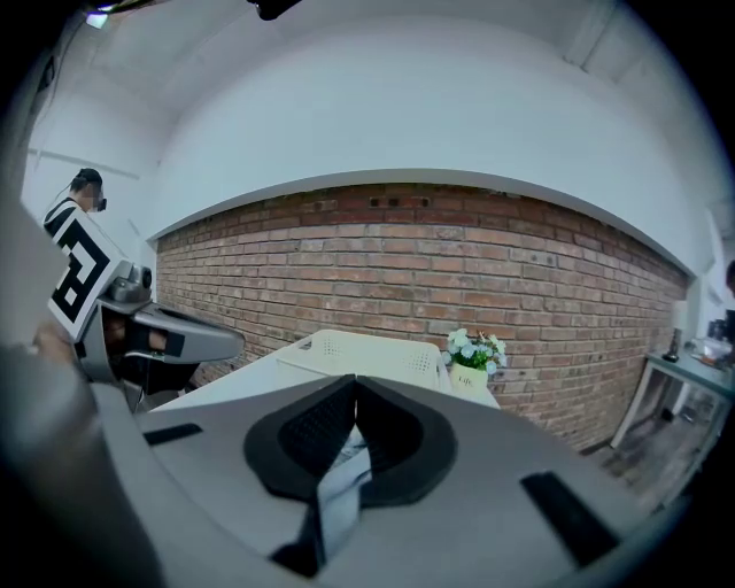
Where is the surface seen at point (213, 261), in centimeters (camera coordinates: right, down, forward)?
(-90.1, -19.8, 85.4)

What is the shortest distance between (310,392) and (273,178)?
76.0cm

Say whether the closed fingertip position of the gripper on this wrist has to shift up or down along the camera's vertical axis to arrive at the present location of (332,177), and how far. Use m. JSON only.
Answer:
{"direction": "up", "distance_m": 0.454}

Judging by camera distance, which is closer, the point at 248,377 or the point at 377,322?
the point at 248,377

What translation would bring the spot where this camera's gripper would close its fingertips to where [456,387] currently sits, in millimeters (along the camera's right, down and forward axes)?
(292, 230, 344)

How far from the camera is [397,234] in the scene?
23.80 inches

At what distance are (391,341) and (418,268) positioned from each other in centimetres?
27.9

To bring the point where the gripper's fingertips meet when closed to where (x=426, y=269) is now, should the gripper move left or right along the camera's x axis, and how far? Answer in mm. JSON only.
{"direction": "right", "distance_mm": 235}

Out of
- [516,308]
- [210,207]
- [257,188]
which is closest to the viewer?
[516,308]

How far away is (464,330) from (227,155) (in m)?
1.32

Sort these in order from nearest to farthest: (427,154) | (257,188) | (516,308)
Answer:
(427,154) < (516,308) < (257,188)

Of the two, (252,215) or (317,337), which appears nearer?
(317,337)

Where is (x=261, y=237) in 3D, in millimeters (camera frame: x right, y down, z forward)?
(-486, -275, 750)

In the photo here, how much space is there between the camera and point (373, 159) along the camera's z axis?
0.47 meters

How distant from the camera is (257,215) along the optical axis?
2.458 ft

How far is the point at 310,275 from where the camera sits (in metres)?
0.70

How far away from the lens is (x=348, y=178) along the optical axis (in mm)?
535

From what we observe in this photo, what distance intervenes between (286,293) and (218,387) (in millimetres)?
454

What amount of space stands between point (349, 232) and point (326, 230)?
0.10 m

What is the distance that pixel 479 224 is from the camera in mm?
531

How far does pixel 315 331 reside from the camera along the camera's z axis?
70.7cm

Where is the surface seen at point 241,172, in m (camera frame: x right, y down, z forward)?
(-0.547, -0.552, 0.602)

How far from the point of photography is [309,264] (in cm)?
69.5

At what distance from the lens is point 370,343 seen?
1.645 feet

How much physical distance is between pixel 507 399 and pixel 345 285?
82.2cm

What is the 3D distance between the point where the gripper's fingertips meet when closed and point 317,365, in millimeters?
449

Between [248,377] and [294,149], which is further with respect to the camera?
[294,149]
